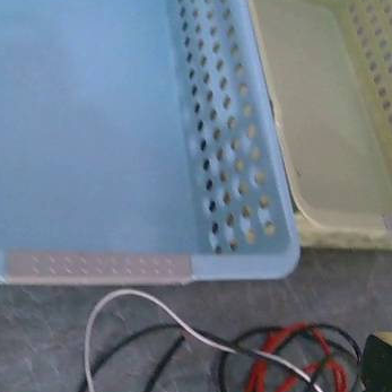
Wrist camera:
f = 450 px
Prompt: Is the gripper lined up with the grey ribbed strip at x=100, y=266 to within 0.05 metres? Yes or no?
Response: Yes

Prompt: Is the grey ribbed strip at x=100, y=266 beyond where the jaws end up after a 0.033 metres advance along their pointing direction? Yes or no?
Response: Yes

